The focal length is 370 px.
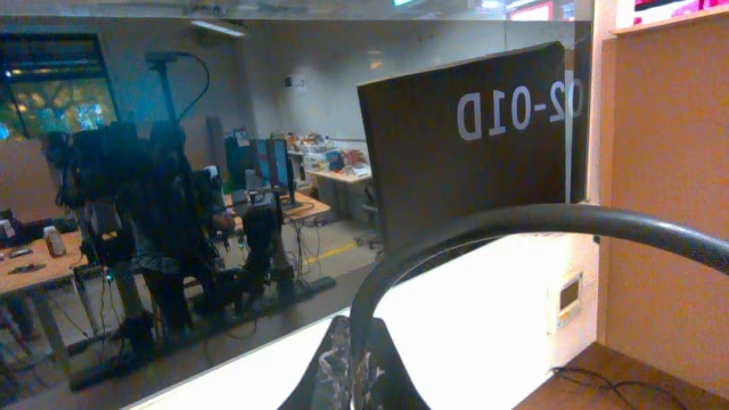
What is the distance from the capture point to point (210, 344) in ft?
1.700

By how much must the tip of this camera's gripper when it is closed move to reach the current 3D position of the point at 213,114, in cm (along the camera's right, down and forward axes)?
(-19.9, -15.4, 39.2)

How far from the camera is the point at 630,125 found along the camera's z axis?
817 millimetres

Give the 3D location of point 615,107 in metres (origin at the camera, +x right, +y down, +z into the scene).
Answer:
(0.571, -0.224, 0.834)

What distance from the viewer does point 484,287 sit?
707mm

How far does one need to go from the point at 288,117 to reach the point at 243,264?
0.222 meters

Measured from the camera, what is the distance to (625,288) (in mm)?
929

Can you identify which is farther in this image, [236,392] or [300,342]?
[300,342]

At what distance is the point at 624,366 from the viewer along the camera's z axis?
3.030ft

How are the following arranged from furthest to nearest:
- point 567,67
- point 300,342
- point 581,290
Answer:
point 581,290 > point 567,67 > point 300,342

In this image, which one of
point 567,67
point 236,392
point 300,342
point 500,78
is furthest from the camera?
point 567,67

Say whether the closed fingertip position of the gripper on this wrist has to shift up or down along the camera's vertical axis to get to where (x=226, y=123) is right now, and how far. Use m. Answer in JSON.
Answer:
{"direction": "up", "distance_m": 0.144}

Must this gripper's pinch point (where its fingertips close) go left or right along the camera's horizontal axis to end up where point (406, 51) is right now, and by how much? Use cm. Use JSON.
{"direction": "right", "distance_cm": 6.8}

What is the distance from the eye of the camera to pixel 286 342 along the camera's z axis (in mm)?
541

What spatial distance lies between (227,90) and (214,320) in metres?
0.320

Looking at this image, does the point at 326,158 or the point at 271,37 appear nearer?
the point at 271,37

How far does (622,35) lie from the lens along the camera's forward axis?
0.786 metres

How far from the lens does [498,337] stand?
763 millimetres

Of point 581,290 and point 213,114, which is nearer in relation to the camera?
point 213,114

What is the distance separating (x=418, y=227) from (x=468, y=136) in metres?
0.197

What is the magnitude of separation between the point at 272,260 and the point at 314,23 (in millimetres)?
347

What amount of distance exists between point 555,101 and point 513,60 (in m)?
0.173

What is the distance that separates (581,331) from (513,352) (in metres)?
0.300

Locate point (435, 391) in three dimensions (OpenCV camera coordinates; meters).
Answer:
(0.130, 0.343, 0.681)

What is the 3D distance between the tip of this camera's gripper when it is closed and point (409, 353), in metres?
0.577

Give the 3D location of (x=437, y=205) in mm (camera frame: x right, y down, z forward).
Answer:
(135, 0, 688)

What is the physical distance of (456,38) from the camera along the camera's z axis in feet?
2.139
